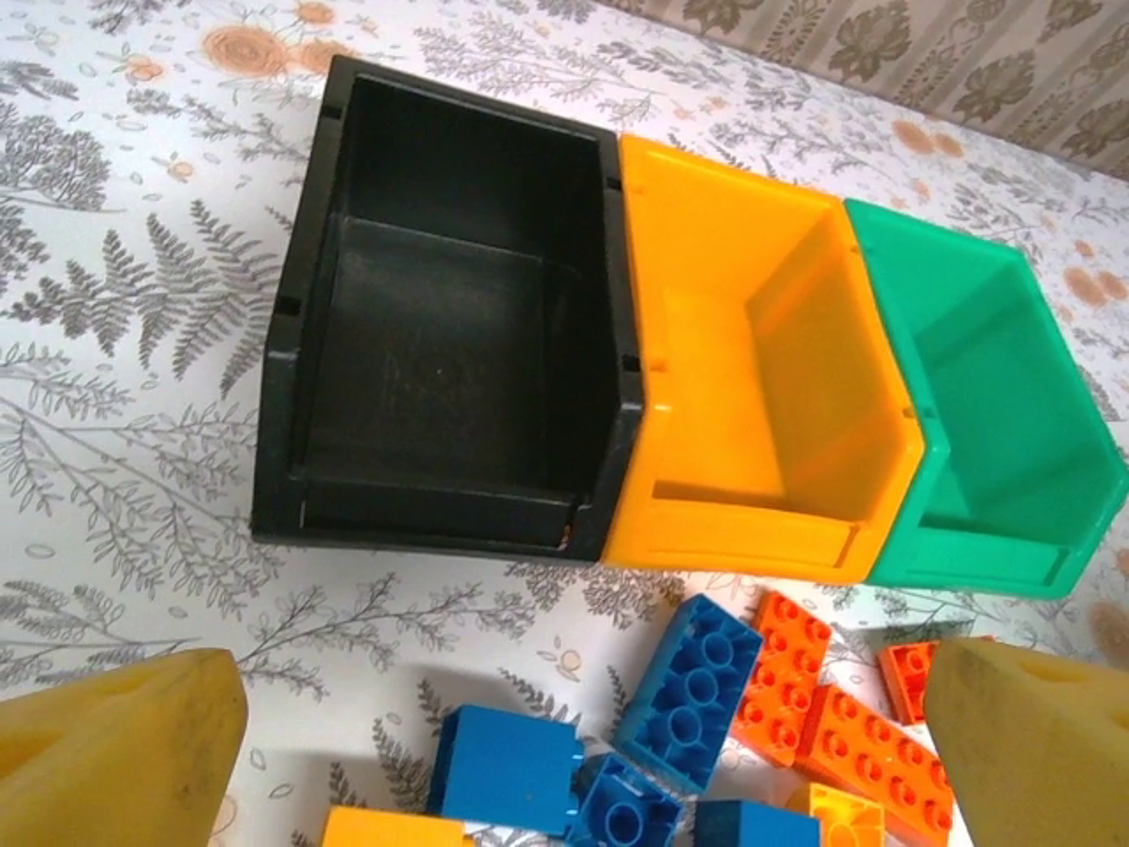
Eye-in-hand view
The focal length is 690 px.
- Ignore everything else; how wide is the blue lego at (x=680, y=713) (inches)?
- 1.4 in wide.
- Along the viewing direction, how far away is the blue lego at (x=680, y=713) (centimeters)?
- 24.8 cm.
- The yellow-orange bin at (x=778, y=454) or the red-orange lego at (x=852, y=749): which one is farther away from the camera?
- The yellow-orange bin is the farther one.
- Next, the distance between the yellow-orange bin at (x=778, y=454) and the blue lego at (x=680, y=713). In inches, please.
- My estimate is 5.7 in.
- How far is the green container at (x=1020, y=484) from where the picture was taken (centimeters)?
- Roughly 34.8 cm.
